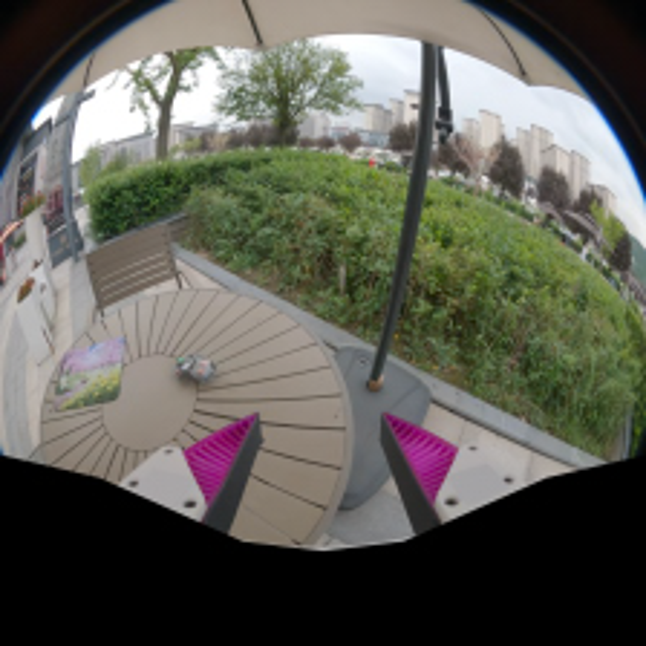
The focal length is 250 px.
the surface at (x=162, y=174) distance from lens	254.7 centimeters
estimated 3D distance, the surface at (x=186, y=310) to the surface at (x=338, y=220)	155.5 centimeters
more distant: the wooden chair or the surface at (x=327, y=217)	The surface at (x=327, y=217)
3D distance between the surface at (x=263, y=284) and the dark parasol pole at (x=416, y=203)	175.6 centimeters
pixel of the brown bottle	Not found
